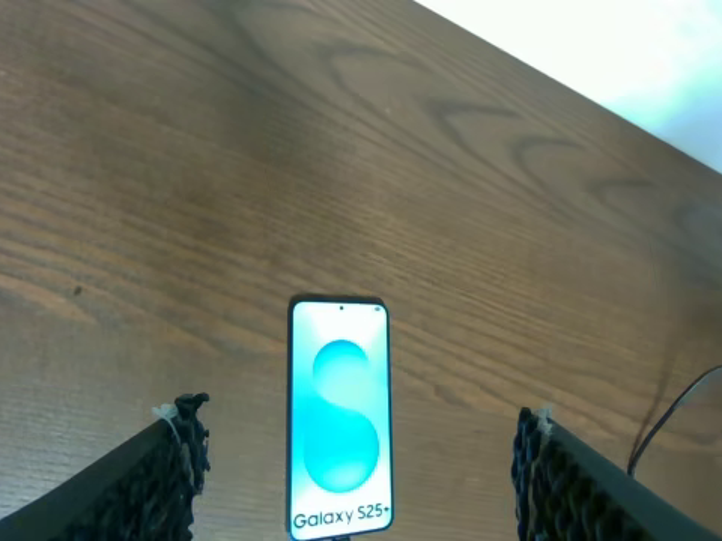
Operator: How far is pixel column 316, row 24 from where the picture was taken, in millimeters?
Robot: 397 millimeters.
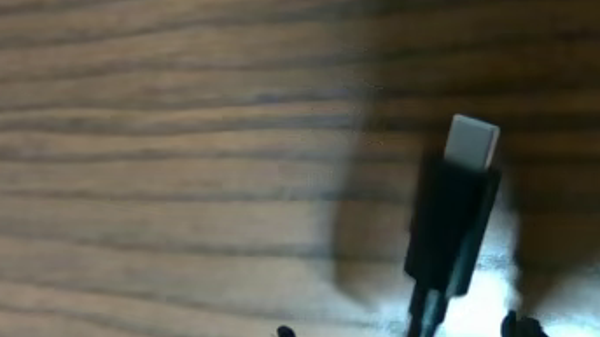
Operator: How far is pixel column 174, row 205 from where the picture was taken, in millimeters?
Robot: 118 millimeters.
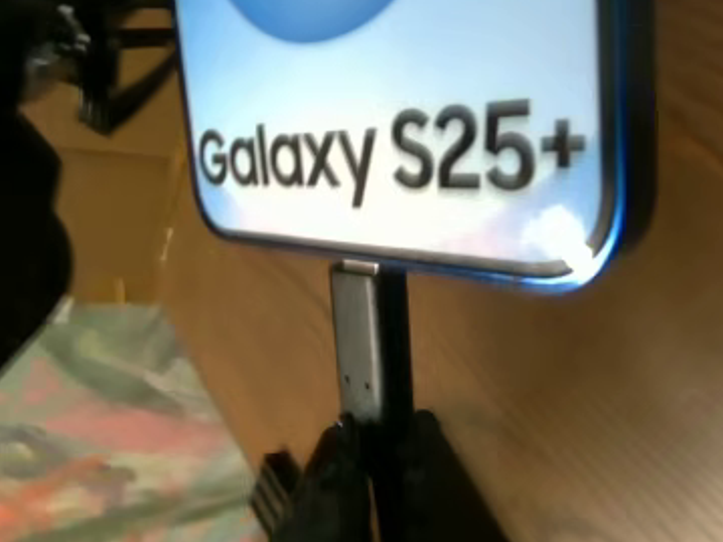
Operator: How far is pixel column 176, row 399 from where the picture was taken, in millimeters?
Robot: 1043 millimeters.
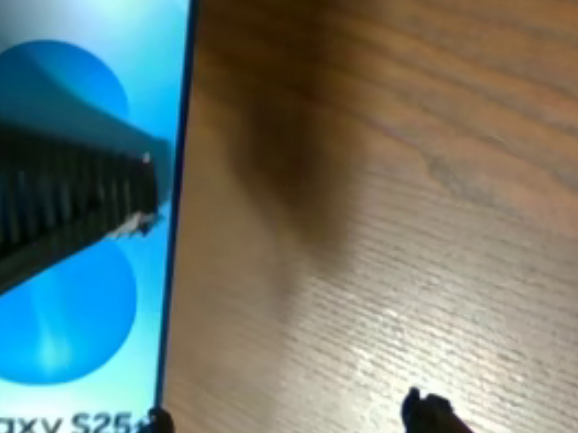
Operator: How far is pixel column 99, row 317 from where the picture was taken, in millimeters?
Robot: 214 millimeters.
